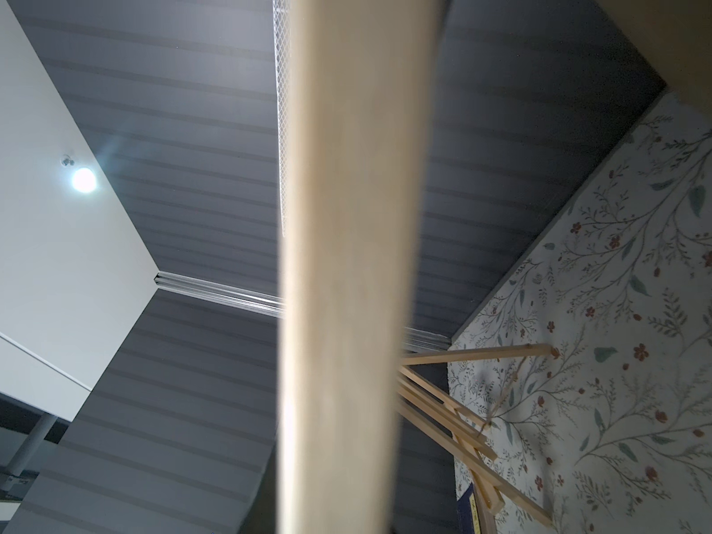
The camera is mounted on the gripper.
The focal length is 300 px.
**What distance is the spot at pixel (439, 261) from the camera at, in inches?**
27.4in

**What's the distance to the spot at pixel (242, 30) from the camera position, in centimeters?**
39.7cm

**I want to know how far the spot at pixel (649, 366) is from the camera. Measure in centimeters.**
36.0cm

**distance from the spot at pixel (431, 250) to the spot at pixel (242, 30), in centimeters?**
50.3cm

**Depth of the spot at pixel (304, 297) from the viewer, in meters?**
0.053m

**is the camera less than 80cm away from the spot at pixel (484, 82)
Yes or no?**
yes

